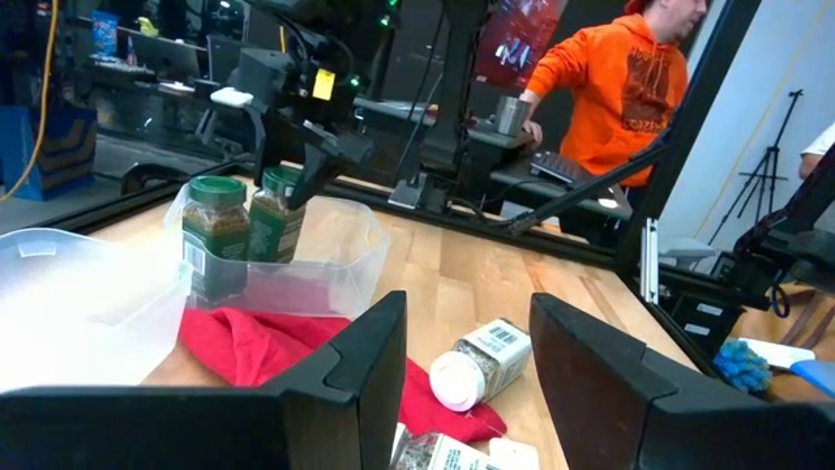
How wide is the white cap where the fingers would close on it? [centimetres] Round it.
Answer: 5
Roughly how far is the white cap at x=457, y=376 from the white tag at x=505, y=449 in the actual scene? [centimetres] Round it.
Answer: 6
